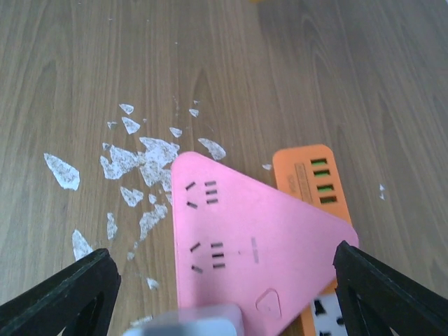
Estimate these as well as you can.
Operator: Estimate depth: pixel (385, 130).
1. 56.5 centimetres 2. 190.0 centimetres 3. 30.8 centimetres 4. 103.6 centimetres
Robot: 3
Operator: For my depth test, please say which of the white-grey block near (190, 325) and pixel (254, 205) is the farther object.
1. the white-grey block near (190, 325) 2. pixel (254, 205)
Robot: 2
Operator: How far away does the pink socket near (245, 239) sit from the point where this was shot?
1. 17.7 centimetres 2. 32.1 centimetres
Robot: 1
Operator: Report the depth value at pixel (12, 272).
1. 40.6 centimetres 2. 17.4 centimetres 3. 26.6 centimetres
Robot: 2
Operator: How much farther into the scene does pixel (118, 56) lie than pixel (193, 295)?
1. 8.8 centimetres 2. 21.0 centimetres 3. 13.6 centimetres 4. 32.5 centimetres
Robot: 1
